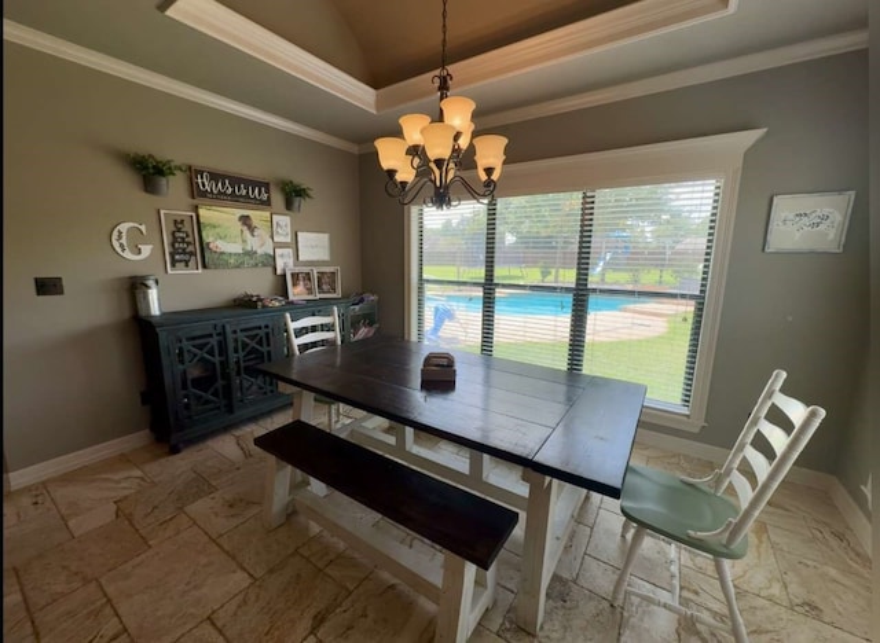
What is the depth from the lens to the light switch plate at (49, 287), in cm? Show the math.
Edge pixels: (34, 286), (63, 286)
Physical span across the view ≈ 17.2 cm
Span in pixels = 63 - 34 = 29 px
Focal length ≈ 420 px
Distance = focal length * physical span / span in pixels = 420 * 17.2 / 29 = 249.1 cm
